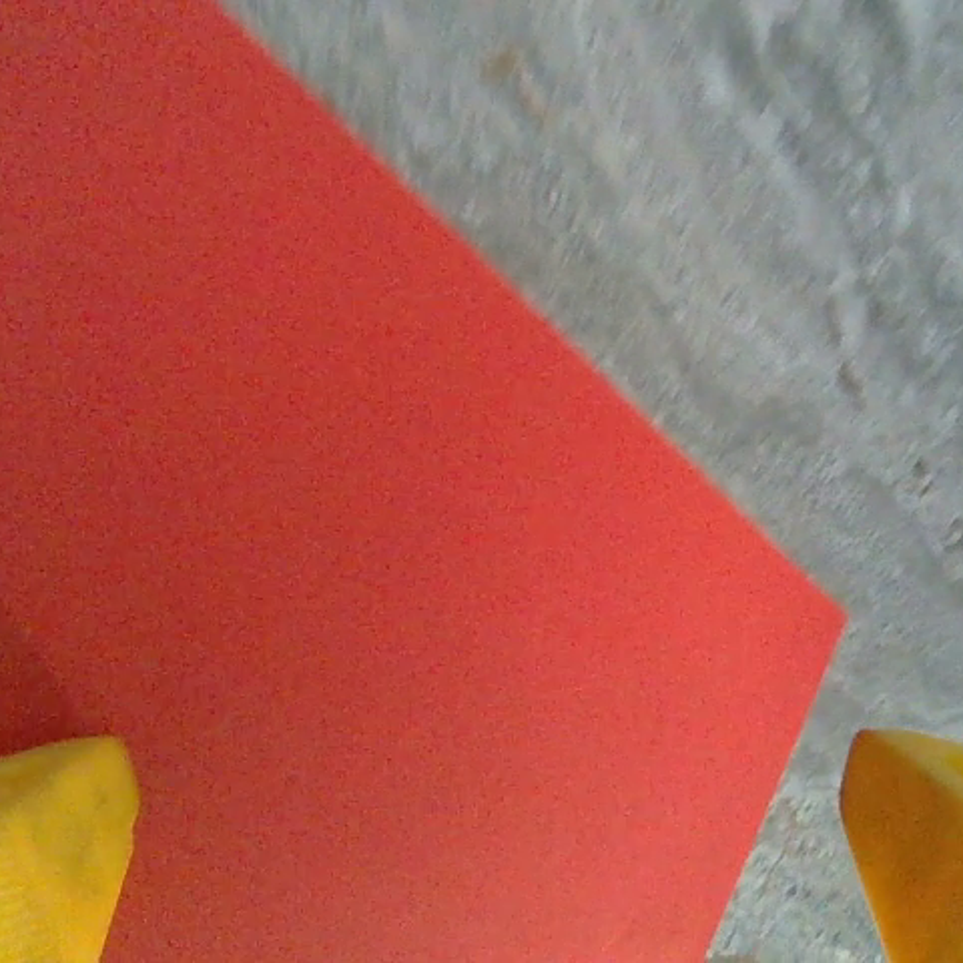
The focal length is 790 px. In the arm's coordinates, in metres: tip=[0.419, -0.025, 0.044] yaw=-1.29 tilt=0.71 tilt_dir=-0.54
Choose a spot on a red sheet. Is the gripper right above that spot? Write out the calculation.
Red sheet: pixel (215, 472)
Going straight down, the gripper lands at: (393, 726)
Error right in the picture: about -0.026 m
Error up in the picture: about 0.037 m
Picture right, in the arm's axes = (cos(yaw), sin(yaw)) = (cos(-1.29), sin(-1.29)) = (0.277, -0.961)
Picture up, in the arm's axes = (-sin(yaw), cos(yaw)) = (0.961, 0.277)
Move = error right * picture right + error up * picture up = -0.026 * (0.277, -0.961) + 0.037 * (0.961, 0.277) = (0.028, 0.035) m
Goal = tip + move = (0.419, -0.025) + (0.028, 0.035) = (0.447, 0.010) m
Distance to move = sqrt(0.028^2 + 0.035^2) = 0.045 m
Lined up (within 0.02 m)? 0.045 >= 0.02, so no
